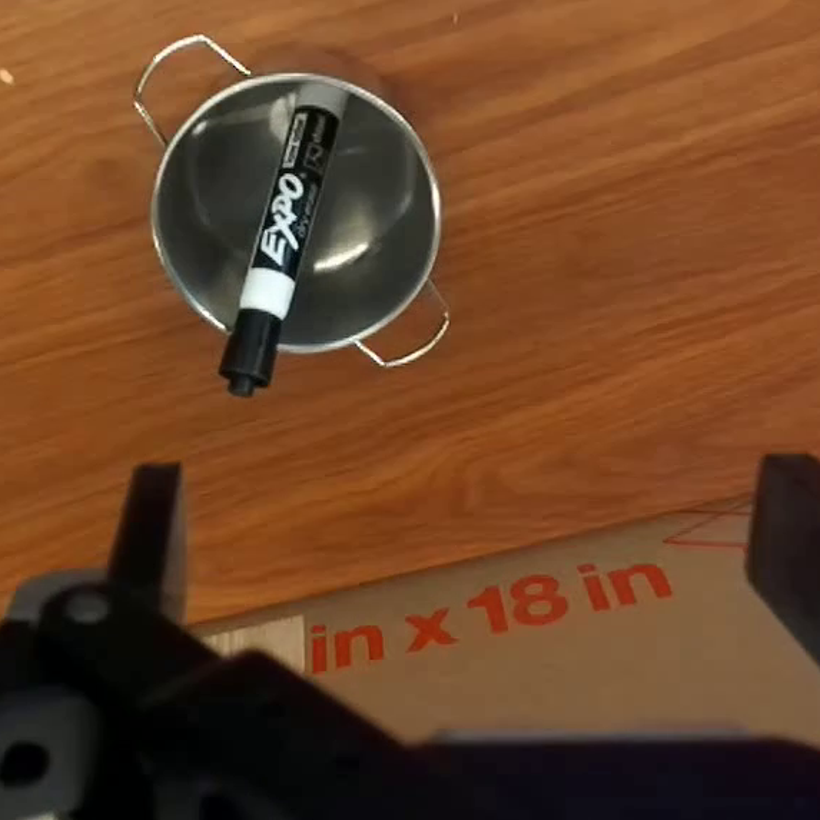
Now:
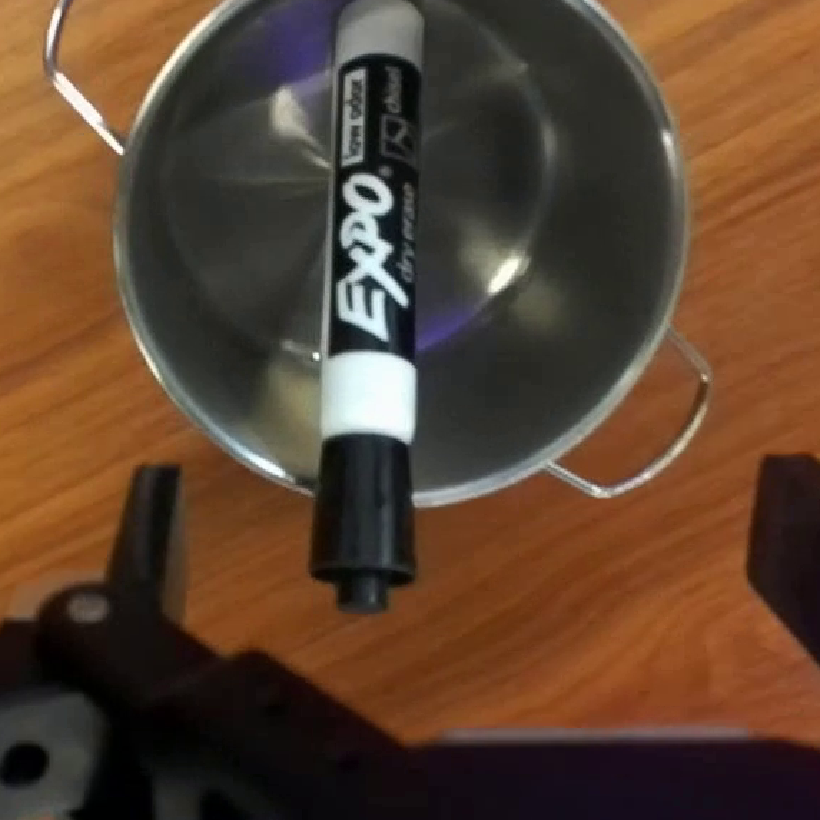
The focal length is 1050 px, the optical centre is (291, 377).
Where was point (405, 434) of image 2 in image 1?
[281, 314]
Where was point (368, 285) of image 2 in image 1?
[279, 235]
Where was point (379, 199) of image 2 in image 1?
[296, 190]
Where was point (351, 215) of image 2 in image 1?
[279, 196]
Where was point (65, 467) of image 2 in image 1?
[105, 297]
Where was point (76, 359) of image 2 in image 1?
[122, 236]
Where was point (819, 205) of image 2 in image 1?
[571, 229]
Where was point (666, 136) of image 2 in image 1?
[435, 193]
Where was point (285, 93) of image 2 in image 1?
[268, 108]
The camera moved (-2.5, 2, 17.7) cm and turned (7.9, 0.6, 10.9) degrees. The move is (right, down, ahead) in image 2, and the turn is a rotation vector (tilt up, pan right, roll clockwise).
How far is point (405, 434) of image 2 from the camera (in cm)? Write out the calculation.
Match in image 1: (281, 314)
Lens distortion: small
With the camera's turn undone = (281, 314) rotated by (-7.9, -0.6, -10.9) degrees = (272, 462)
Disparity in x = 272 − 405 = -133 px
Pixels from centre = 272 − 291 = -19 px
Depth = (focal length × move right − pixels from centre × move ahead) ÷ disparity = (1050 × (-2.5) − (-19) × 17.7) ÷ (-133) = (-2625 − (-336.3)) ÷ (-133) = -2288.7 ÷ (-133) = 17.2 cm
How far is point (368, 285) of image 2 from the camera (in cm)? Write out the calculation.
Match in image 1: (279, 235)
Lens distortion: small
With the camera's turn undone = (279, 235) rotated by (-7.9, -0.6, -10.9) degrees = (255, 386)
Disparity in x = 255 − 368 = -113 px
Pixels from centre = 255 − 291 = -36 px
Depth = (focal length × move right − pixels from centre × move ahead) ÷ disparity = (1050 × (-2.5) − (-36) × 17.7) ÷ (-113) = (-2625 − (-637.2)) ÷ (-113) = -1987.8 ÷ (-113) = 17.6 cm
